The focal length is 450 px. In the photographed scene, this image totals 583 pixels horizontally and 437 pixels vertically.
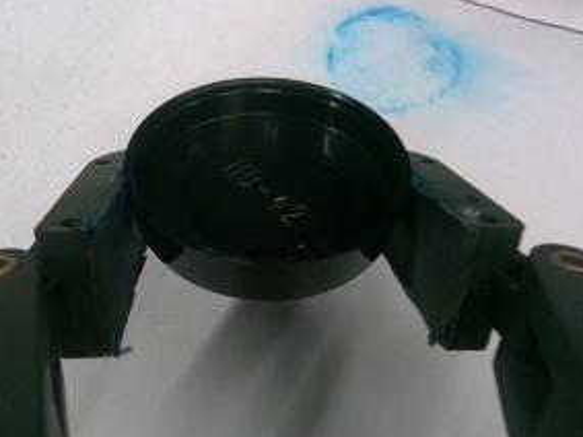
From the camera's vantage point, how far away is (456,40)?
165mm

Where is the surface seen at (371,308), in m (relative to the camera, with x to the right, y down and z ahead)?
(0.022, 0.025, 0.127)

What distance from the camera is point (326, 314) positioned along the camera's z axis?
0.416 ft

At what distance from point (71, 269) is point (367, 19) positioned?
0.15 metres

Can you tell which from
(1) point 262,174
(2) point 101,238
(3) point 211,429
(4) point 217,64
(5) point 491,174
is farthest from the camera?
(4) point 217,64

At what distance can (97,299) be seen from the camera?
67 mm

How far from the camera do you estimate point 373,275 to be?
0.13 m

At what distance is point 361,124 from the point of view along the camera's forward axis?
0.09 metres

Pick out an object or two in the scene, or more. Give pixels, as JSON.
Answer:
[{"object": "blue ring stain", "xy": [394, 56]}]

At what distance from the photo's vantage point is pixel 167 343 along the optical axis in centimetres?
12.5

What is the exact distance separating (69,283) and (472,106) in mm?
136

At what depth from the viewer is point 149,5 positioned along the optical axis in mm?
184

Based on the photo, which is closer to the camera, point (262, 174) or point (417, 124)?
point (262, 174)

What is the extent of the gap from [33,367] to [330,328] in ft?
0.29

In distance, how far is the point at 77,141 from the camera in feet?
0.51

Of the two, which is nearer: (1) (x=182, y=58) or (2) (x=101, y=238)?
(2) (x=101, y=238)

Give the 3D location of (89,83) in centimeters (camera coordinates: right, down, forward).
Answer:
(-8.0, -5.3, 16.8)

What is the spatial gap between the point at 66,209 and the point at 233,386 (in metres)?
0.07
